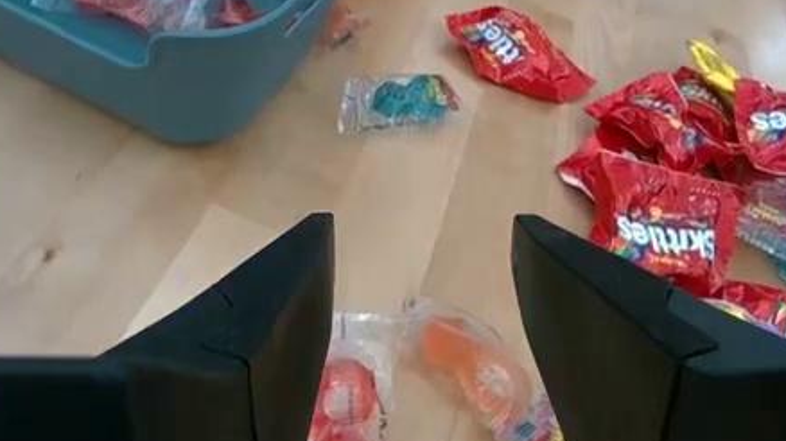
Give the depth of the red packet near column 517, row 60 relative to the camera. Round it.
34cm

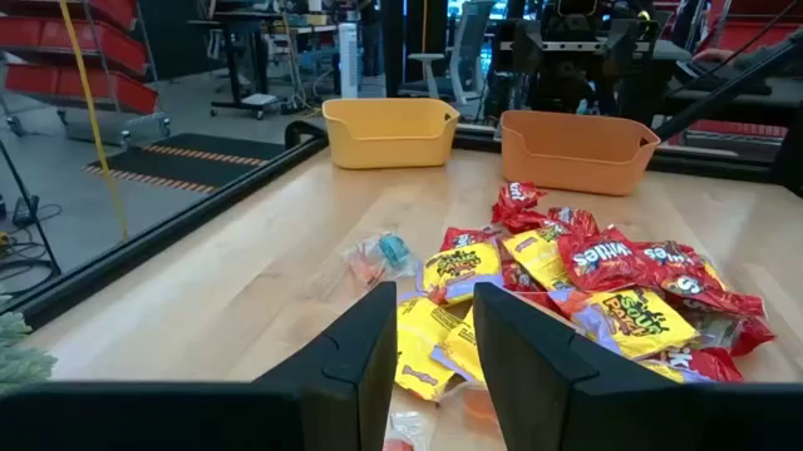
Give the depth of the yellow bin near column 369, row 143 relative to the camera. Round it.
59cm

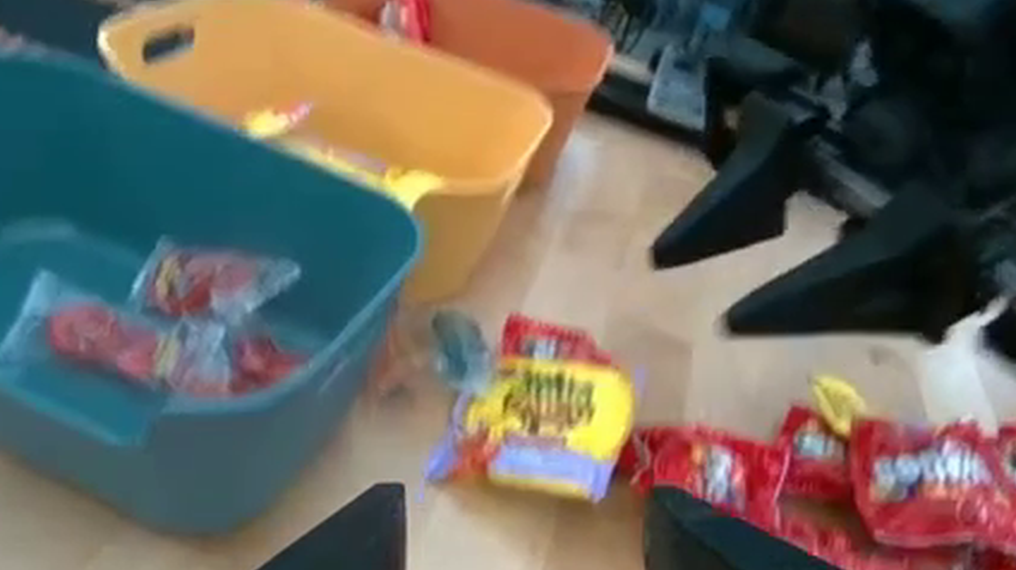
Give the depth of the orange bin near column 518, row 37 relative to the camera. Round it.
57cm

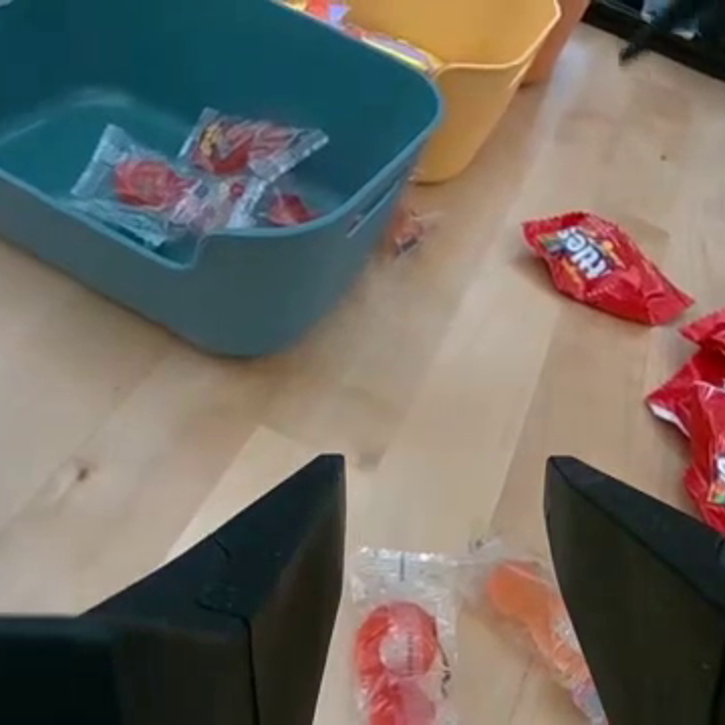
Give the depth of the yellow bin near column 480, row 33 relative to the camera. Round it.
41cm

